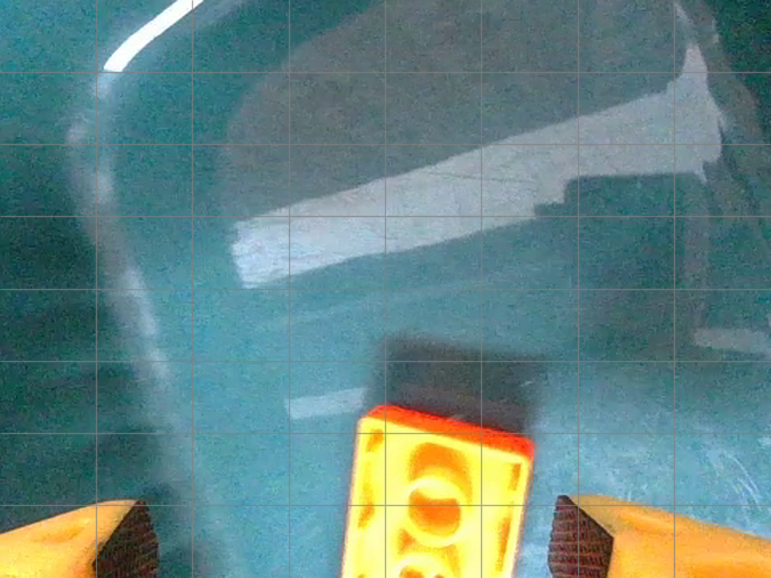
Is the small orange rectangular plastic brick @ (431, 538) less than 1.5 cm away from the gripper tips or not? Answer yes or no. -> No.
